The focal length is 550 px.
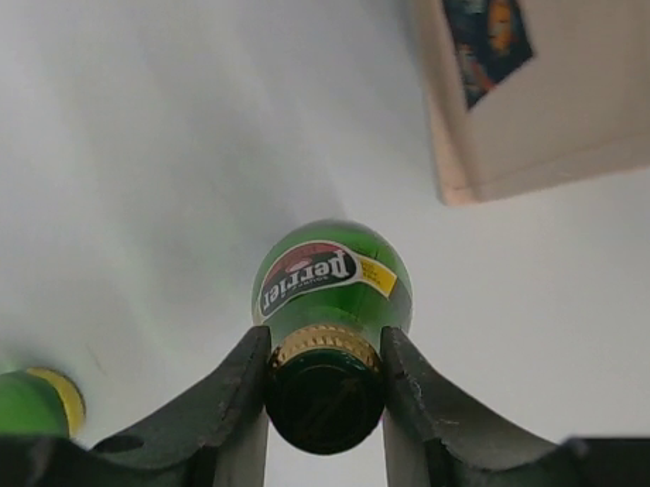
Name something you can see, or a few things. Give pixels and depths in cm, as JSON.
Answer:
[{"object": "green bottle", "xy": [332, 275], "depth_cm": 16.8}]

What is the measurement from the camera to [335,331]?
0.399 feet

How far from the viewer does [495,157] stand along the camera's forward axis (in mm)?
315

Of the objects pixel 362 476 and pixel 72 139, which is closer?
pixel 362 476

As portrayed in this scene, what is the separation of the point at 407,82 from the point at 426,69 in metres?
0.015

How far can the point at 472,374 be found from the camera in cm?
38.5

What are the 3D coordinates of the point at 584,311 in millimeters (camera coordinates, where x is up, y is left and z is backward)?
(-49, -186, -390)

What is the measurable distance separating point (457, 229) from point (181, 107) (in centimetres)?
20.5

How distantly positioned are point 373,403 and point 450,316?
305mm

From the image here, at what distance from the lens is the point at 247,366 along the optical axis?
0.373 feet

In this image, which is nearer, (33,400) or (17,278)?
(33,400)

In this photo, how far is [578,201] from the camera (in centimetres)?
39.1

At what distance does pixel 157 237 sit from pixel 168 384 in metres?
0.100

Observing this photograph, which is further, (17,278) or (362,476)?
(17,278)

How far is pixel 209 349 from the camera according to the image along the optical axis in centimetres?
37.4

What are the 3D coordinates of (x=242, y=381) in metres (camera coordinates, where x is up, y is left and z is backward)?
(-0.026, 0.015, -0.103)

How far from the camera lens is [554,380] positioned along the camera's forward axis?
38.8 cm

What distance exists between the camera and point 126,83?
1.223ft
